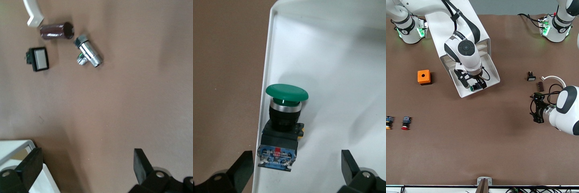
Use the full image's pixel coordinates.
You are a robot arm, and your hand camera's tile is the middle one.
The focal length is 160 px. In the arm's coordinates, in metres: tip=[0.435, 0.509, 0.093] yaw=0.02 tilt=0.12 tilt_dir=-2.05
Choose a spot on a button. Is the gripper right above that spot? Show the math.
Button: at (282, 122)
Spot straight below the gripper: (298, 146)
Offset right in the picture ≈ -0.018 m
Offset up in the picture ≈ 0.026 m
Picture right, in the arm's axes = (cos(yaw), sin(yaw)) = (cos(0.02), sin(0.02)) = (1.000, 0.020)
Picture up, in the arm's axes = (-sin(yaw), cos(yaw)) = (-0.020, 1.000)
Move = offset right * picture right + offset up * picture up = -0.018 * (1.000, 0.020) + 0.026 * (-0.020, 1.000) = (-0.019, 0.026) m
New position = tip + move = (0.435, 0.509) + (-0.019, 0.026) = (0.416, 0.535) m
Length of the move = sqrt((-0.019)^2 + 0.026^2) = 0.032 m
Lined up (within 0.02 m)? 0.032 >= 0.02, so no
